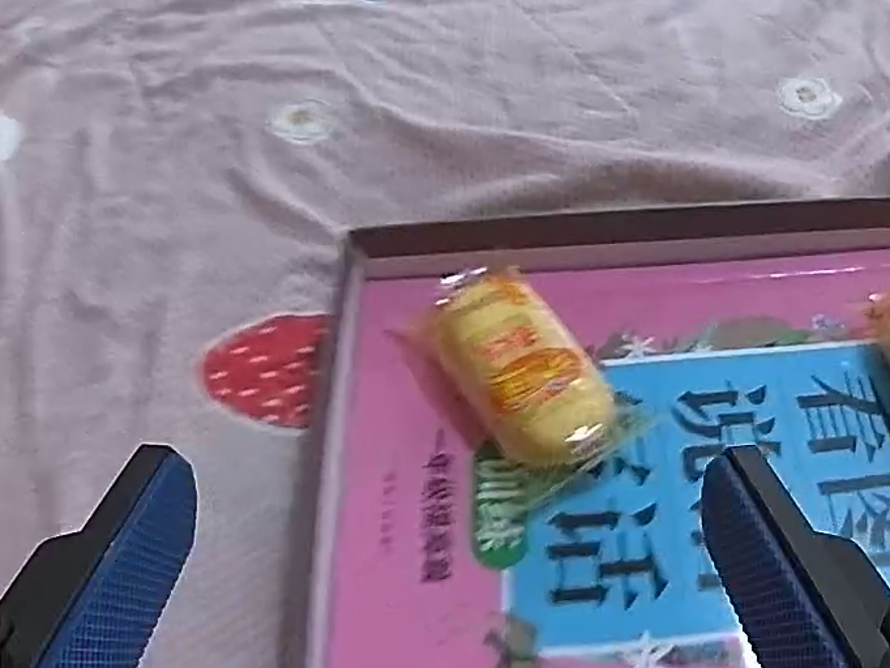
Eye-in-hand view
Find the true width of the yellow snack pack at [530, 381]. Give it in cm.
Around 4.5cm.
nearer the camera? the bedsheet at [102, 187] or the yellow snack pack at [530, 381]
The yellow snack pack.
